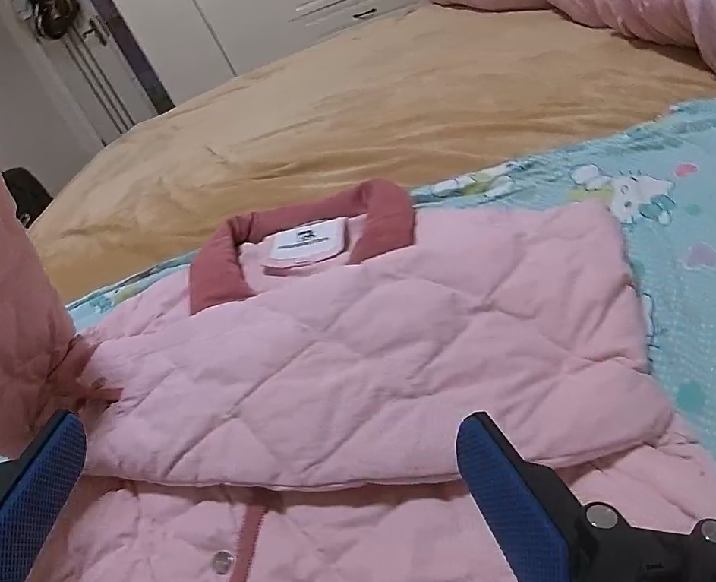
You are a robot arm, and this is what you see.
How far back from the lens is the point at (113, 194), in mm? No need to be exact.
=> The depth is 961 millimeters.
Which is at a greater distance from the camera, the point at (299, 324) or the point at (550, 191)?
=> The point at (550, 191), I'd say.
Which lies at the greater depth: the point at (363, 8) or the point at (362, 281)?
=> Farther: the point at (363, 8)
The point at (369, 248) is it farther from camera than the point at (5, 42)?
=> no
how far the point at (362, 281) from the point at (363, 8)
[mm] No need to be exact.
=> Around 2381 millimeters.
